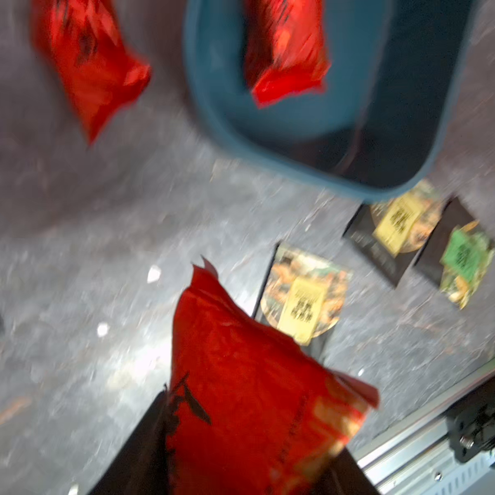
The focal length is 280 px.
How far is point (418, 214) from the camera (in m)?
0.258
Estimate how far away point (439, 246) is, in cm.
27.2
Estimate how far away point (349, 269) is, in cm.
24.8
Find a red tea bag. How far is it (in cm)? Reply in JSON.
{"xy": [286, 62], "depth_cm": 16.7}
